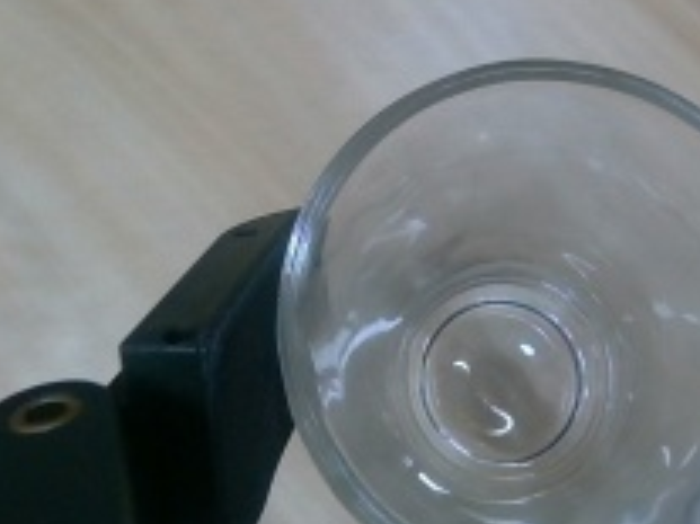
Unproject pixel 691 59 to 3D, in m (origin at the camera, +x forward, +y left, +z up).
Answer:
(0.240, -0.120, 0.071)

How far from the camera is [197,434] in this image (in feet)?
0.245

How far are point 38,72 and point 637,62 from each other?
0.203m

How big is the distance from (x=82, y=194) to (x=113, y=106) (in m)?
0.031

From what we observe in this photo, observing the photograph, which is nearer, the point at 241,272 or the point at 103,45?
the point at 241,272

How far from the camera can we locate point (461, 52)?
248 mm

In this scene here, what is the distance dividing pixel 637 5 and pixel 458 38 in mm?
66

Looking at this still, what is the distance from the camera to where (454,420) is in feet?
0.573

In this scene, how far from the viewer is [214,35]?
257 mm

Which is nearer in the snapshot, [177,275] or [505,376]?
[505,376]

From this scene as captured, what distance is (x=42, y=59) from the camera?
26.0 centimetres

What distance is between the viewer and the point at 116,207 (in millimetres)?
245

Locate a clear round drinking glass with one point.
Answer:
(552,329)

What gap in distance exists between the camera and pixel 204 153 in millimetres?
247

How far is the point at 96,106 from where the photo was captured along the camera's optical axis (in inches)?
10.02

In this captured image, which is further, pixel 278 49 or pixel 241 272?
pixel 278 49

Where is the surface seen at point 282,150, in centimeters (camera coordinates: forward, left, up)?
(24.5, 2.1, 3.7)
